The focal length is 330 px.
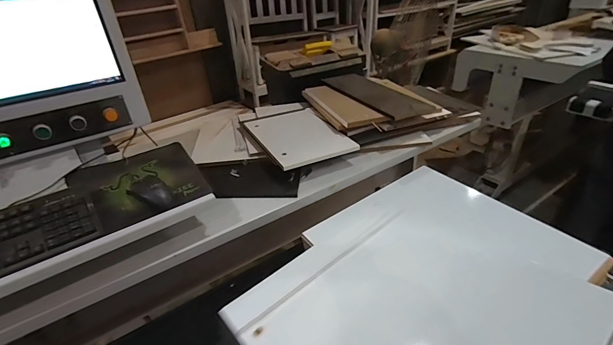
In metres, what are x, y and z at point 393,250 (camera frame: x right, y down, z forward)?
(0.187, 0.168, 0.693)

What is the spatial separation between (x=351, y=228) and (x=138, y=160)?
52.5cm

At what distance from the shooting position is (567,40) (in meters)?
1.930

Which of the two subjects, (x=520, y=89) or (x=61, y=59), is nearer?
(x=61, y=59)

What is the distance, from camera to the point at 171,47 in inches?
78.40

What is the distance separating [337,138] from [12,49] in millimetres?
745

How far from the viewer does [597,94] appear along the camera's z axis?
1659mm

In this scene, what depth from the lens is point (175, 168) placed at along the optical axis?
0.770 metres

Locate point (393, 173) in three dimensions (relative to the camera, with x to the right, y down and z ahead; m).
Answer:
(0.407, 0.008, 1.530)

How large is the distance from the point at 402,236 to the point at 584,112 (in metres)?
1.612

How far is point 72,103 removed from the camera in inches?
27.01

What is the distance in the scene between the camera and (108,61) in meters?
0.710

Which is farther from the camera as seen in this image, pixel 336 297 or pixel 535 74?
pixel 535 74

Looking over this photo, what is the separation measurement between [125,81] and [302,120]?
56.3 centimetres

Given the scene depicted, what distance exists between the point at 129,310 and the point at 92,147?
1.804ft

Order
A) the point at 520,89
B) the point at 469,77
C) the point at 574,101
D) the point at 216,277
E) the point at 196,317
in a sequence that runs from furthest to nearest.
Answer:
the point at 469,77
the point at 520,89
the point at 574,101
the point at 216,277
the point at 196,317

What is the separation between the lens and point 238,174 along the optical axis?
0.941m

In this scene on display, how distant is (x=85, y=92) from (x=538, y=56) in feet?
6.900

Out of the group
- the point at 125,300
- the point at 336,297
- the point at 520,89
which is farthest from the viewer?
the point at 520,89

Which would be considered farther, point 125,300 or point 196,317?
point 125,300

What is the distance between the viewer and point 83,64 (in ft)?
2.270

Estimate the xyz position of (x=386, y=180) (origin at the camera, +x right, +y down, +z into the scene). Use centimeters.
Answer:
(36.8, 3.8, 150.6)

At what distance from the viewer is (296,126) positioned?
110.0 centimetres
